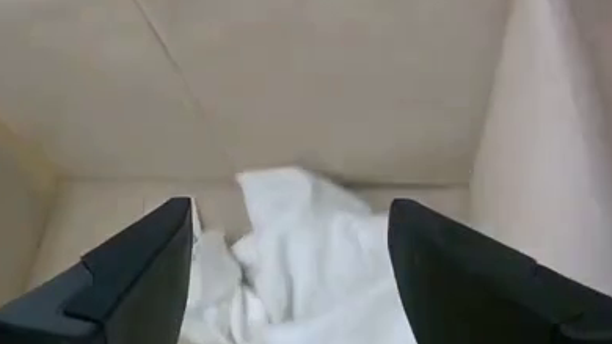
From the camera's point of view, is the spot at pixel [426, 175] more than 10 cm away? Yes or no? yes
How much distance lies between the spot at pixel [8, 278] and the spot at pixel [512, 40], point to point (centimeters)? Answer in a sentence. In the real scene, the spot at pixel [8, 278] and the spot at pixel [512, 40] are separated by 30.8 cm, point to point.
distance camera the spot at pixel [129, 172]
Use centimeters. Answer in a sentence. The estimated depth of the spot at pixel [129, 172] from the camera is 33.2 cm.
